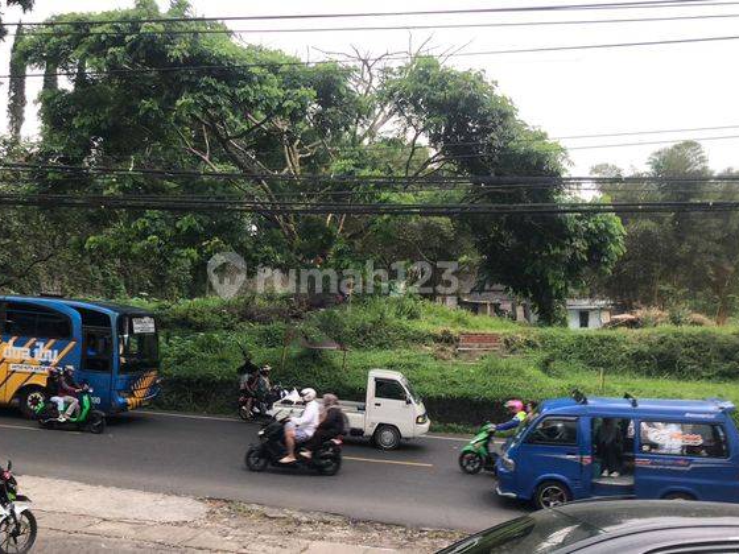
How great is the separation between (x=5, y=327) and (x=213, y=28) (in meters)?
8.64

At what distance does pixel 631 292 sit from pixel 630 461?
94.6ft

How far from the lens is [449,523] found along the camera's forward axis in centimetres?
890

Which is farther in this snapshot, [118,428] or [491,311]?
[491,311]

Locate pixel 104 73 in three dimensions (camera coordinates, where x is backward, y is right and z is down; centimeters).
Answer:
(-1381, -569, -438)

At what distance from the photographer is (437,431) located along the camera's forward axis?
17631 mm

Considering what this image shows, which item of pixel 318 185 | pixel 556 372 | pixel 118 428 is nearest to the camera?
pixel 118 428

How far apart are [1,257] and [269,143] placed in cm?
1010

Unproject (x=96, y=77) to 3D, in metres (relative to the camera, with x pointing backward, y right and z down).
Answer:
(-14.91, -6.33, -4.65)

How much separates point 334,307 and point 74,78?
919 centimetres

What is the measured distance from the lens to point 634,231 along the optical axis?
3358 cm

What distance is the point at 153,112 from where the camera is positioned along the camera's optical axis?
14497mm

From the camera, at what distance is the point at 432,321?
27.5 m

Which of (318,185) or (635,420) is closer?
(635,420)

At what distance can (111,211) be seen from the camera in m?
18.3

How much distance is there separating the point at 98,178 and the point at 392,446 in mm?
9447

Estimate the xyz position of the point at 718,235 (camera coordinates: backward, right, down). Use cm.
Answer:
(-3324, 1709, -204)

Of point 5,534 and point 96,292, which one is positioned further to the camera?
point 96,292

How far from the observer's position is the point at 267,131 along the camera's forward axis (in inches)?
729

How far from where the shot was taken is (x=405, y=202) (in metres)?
16.0

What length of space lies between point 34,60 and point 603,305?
3658 centimetres

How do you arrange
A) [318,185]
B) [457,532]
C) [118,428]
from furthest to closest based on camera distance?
1. [318,185]
2. [118,428]
3. [457,532]

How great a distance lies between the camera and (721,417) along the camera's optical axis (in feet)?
30.8
